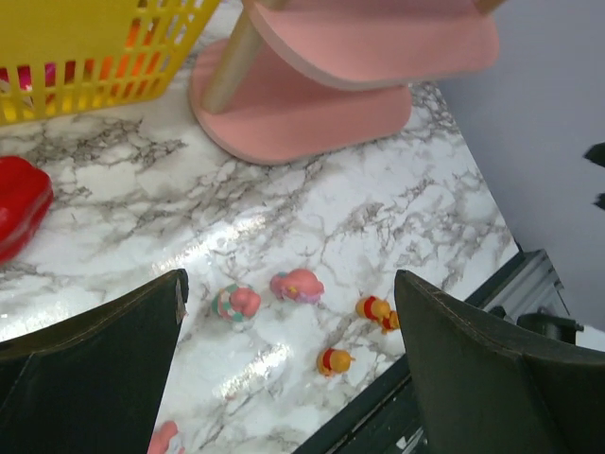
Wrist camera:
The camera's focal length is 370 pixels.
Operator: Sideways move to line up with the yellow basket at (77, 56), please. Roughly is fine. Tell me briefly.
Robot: 176 millimetres left to line up with the yellow basket.
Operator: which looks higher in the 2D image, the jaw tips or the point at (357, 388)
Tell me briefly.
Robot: In the 2D image, the jaw tips appear higher than the point at (357, 388).
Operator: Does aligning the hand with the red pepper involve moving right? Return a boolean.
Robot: False
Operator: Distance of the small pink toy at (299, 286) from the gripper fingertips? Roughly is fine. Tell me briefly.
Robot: 267 millimetres away.
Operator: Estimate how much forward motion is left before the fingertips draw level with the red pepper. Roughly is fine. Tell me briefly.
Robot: 142 millimetres.
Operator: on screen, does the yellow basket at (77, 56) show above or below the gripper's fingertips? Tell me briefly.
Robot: In the 2D image, the yellow basket at (77, 56) is above the gripper's fingertips.
